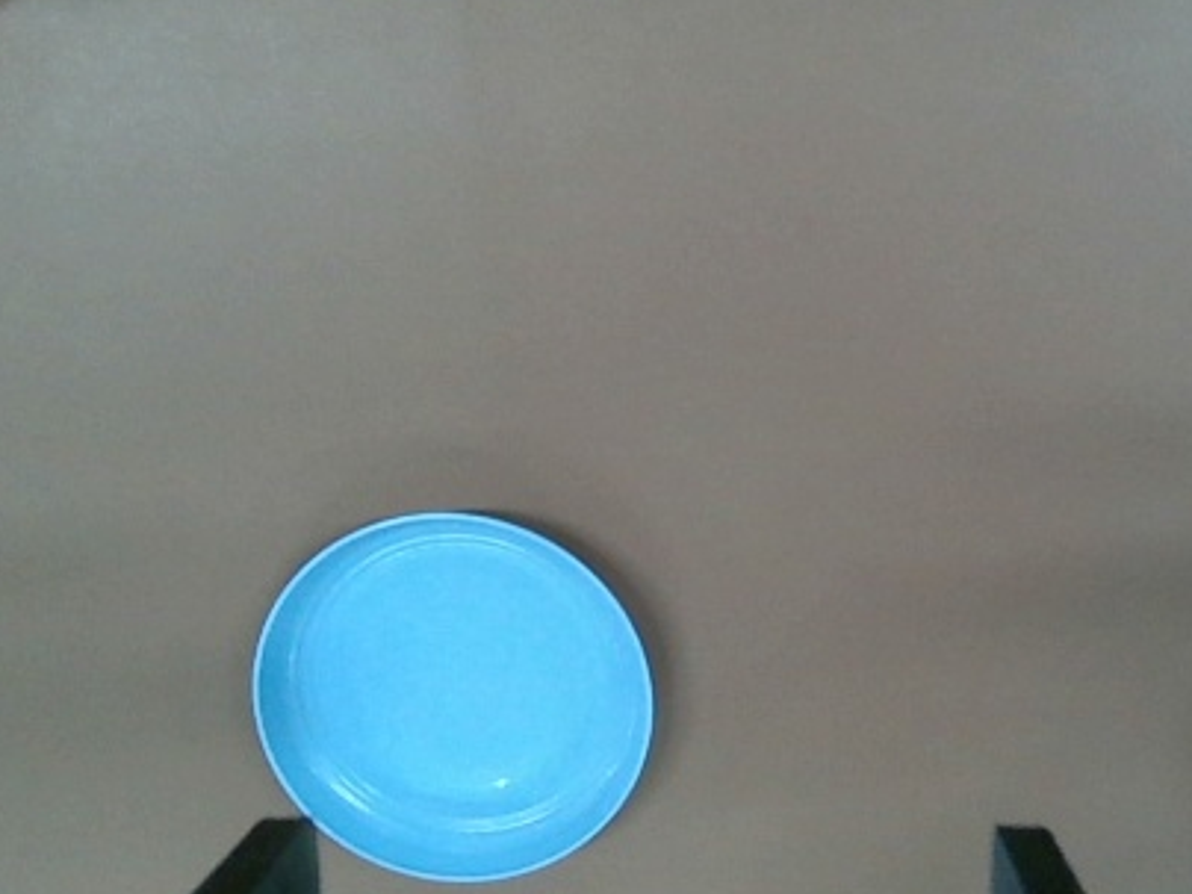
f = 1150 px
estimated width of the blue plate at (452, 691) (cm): 20.1
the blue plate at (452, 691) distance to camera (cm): 58.5
